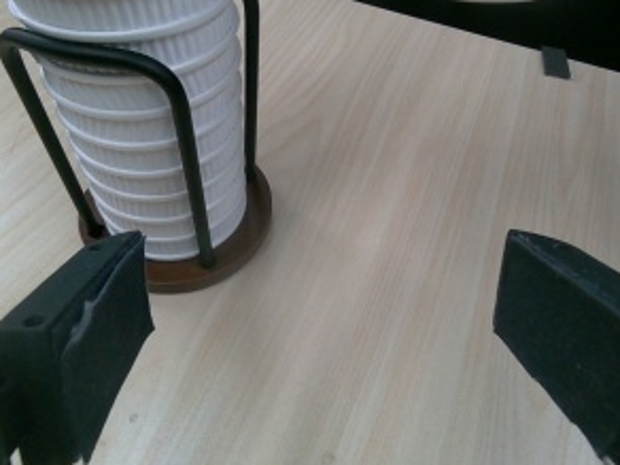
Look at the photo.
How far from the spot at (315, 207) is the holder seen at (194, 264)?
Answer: 85 mm
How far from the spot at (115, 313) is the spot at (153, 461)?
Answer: 135 mm
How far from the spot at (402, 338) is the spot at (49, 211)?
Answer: 208 mm
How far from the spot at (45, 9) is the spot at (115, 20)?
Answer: 22 mm
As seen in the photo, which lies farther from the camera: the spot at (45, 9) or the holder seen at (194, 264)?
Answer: the holder seen at (194, 264)
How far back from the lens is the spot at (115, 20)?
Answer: 134 mm
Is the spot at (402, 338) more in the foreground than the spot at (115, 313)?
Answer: no
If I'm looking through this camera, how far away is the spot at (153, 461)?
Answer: 185 mm
